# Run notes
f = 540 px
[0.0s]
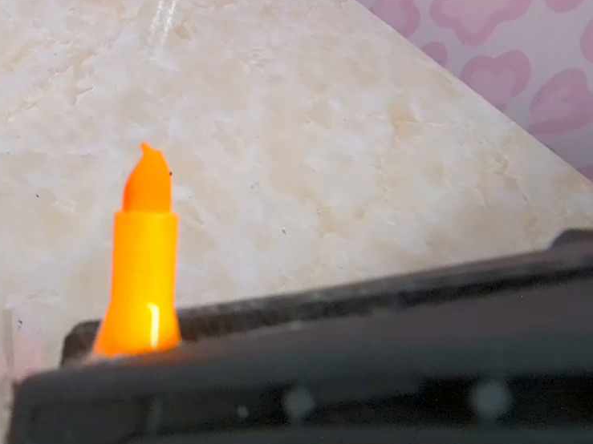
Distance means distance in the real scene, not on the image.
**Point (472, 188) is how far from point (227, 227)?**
roughly 9.3 in

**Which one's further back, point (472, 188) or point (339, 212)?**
point (472, 188)

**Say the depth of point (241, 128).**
roughly 17.7 in

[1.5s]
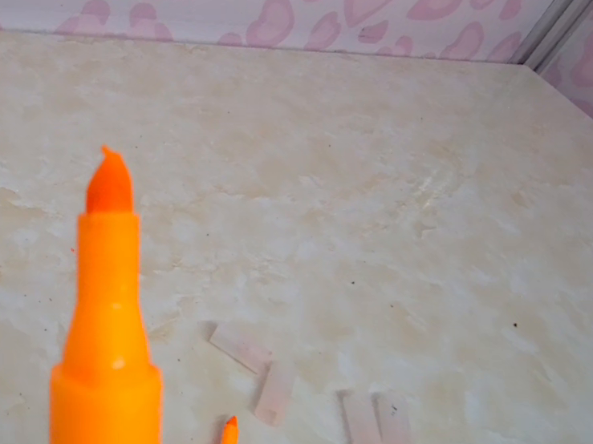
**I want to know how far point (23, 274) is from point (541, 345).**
roughly 14.8 in

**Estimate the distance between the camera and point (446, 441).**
roughly 14.5 in

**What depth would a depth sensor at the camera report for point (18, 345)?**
roughly 10.7 in

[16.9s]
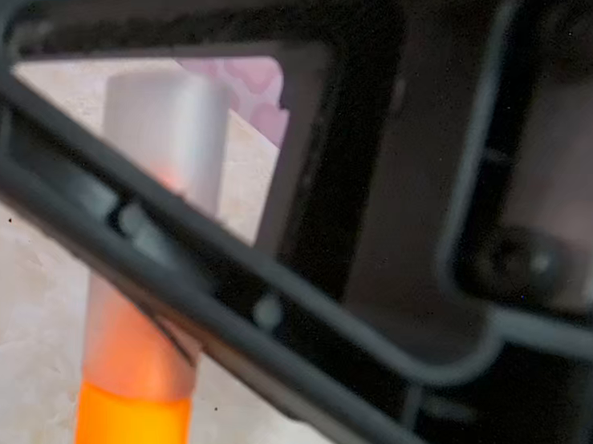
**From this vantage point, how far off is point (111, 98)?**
roughly 2.5 in

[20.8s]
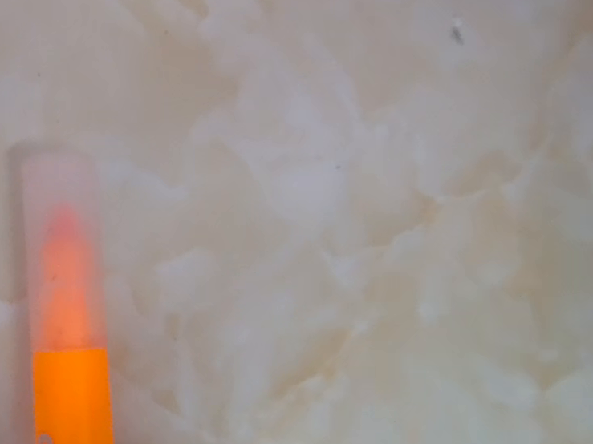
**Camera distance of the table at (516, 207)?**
roughly 5.9 in

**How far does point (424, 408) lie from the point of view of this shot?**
roughly 5.3 in

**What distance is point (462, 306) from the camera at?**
roughly 5.6 in

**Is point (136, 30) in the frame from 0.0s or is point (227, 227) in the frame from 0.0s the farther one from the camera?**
point (136, 30) in the frame from 0.0s

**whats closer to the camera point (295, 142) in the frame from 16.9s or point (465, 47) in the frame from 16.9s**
point (465, 47) in the frame from 16.9s

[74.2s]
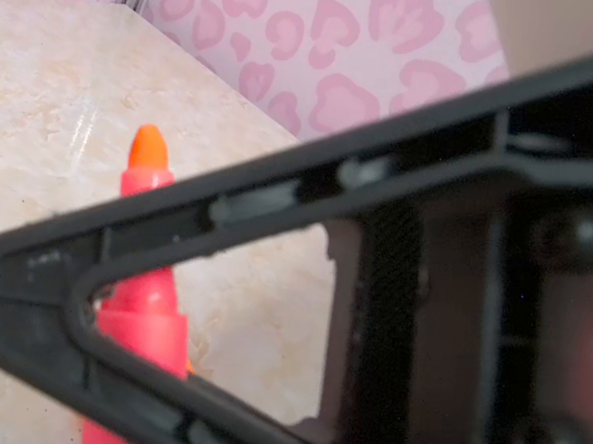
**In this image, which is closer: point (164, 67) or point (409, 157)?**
point (409, 157)

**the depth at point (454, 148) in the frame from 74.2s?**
roughly 2.9 in

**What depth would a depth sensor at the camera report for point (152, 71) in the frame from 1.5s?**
roughly 21.0 in

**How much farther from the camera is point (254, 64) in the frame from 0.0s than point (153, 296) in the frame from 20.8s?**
15.8 in

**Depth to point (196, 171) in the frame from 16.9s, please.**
roughly 2.5 in

